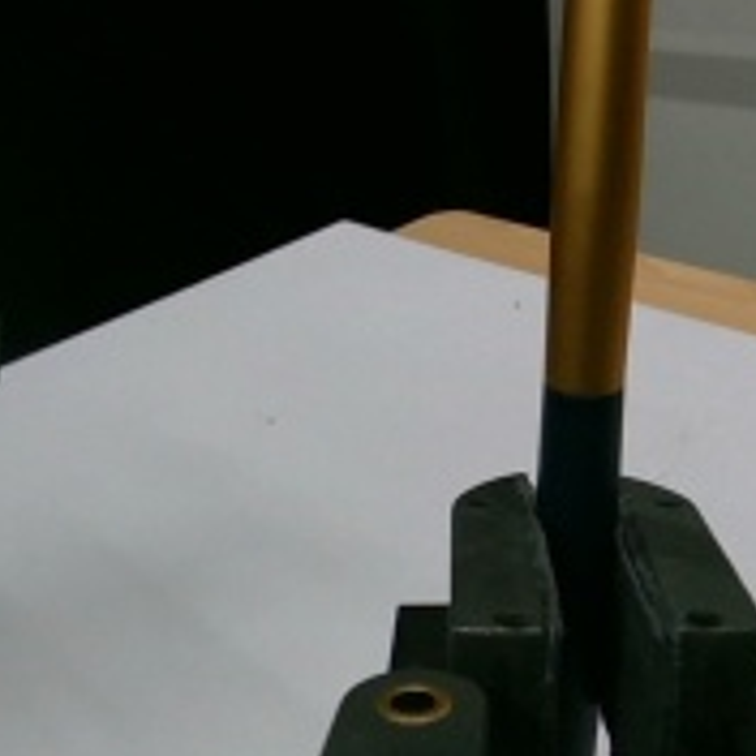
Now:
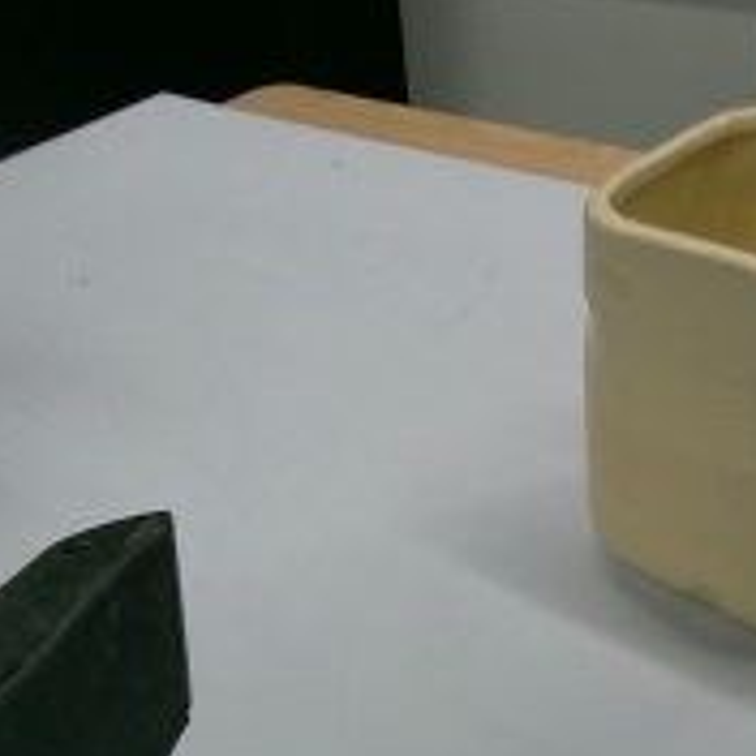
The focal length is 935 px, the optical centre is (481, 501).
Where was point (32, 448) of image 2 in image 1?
[225, 606]
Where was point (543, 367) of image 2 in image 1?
[748, 552]
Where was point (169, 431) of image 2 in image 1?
[360, 597]
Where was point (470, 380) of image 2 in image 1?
hidden
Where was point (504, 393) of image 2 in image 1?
hidden
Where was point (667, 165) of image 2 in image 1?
out of view
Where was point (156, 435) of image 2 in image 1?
[348, 601]
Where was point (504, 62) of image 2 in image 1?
[651, 171]
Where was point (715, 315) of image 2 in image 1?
out of view
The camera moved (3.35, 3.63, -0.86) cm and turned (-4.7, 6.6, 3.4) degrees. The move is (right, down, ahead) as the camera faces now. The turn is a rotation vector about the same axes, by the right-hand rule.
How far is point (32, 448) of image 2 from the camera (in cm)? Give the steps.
Match in image 1: (225, 606)
Lens distortion: small
Corrected for the turn = (225, 606) rotated by (4.7, -6.6, -3.4) degrees = (112, 550)
Parallax in y = 550 − 448 = 102 px
Pixels from centre = 550 − 501 = 49 px
Depth = (focal length × move down − pixels from centre × move ahead) / parallax = (935 × 3.63 − 49 × (-0.86)) / 102 = (3394.05 − (-42.14)) / 102 = 3436.19 / 102 = 33.7 cm
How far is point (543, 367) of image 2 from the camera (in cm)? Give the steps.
Match in image 1: (748, 552)
Lens distortion: small
Corrected for the turn = (748, 552) rotated by (4.7, -6.6, -3.4) degrees = (635, 463)
Parallax in y = 463 − 367 = 96 px
Pixels from centre = 463 − 501 = -38 px
Depth = (focal length × move down − pixels from centre × move ahead) / parallax = (935 × 3.63 − (-38) × (-0.86)) / 96 = (3394.05 − 32.68) / 96 = 3361.37 / 96 = 35.0 cm
